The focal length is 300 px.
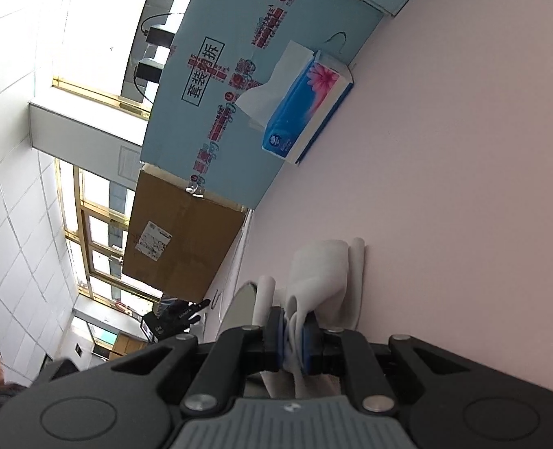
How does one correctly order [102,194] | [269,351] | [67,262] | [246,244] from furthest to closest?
[67,262] → [102,194] → [246,244] → [269,351]

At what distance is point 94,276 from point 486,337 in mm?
5345

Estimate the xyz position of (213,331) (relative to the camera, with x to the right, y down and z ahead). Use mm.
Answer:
(-126, 208, 559)

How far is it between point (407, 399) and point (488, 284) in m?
0.062

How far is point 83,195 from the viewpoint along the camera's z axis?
3372 millimetres

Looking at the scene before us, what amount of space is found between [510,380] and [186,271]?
876mm

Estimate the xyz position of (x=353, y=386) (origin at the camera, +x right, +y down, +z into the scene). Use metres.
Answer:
(0.017, 0.036, 0.059)

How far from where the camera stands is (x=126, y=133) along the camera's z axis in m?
2.182

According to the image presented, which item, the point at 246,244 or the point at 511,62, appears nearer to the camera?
the point at 511,62

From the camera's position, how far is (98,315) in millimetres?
4595

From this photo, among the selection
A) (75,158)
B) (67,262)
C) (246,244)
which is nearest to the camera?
(246,244)

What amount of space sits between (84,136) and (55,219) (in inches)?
77.21

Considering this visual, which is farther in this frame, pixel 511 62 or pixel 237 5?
pixel 237 5

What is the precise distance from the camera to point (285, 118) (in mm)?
399

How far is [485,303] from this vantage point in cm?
9.2

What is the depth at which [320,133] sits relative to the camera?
1.337 feet

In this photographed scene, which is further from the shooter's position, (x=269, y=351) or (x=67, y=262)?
(x=67, y=262)

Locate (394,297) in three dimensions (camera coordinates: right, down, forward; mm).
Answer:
(61, 38, 145)

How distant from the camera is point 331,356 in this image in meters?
0.084

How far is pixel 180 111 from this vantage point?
0.516 meters

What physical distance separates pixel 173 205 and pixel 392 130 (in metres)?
0.601

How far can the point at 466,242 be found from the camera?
11.4 centimetres

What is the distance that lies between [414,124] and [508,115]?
3.38 inches
